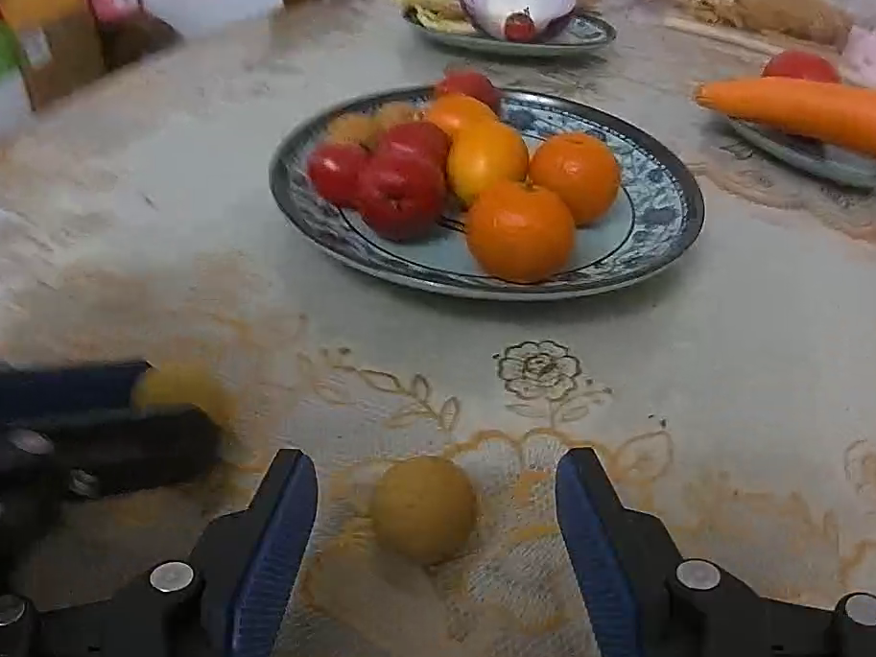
**Question:** If a cloth were dragged sideways across the view toward the right, which would be the final one it met, the yellow-brown round fruit at (x=424, y=499) or the carrot?
**Answer:** the carrot

**Question:** If a function returns true when its first argument is farther from the camera, does `check(the yellow-brown round fruit at (x=424, y=499), the carrot)` return true?
**Answer:** no

**Question:** Suppose a caption reads 'the carrot appears on the right side of the yellow-brown round fruit at (x=424, y=499)'. Is the caption in error?
**Answer:** no

**Question:** If you set aside whichever of the yellow-brown round fruit at (x=424, y=499) and the carrot is farther from the camera, is the yellow-brown round fruit at (x=424, y=499) what remains?
**Answer:** yes

**Question:** Which side edge of the image, left or right, would the small plate at (x=850, y=170) reach first if pushed sideways along the shortest route out?
**Answer:** right

**Question:** If rows were numbered upward starting from the bottom edge, which of the carrot or the yellow-brown round fruit at (x=424, y=499) would be in a higher-numbered row?
**Answer:** the carrot

